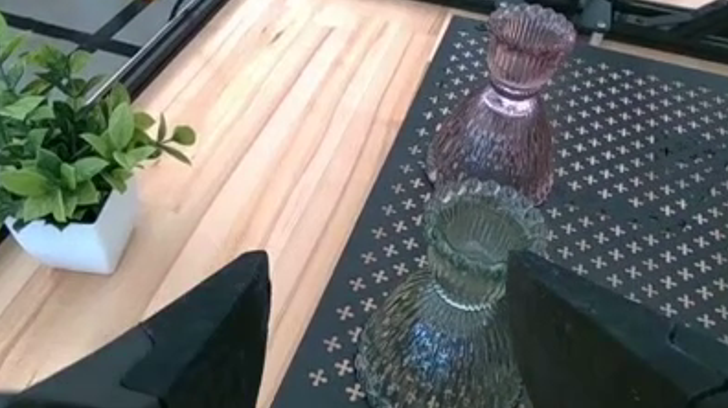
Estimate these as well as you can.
| range to the leafy potted plant from gripper tips (millimeters) | 302 |
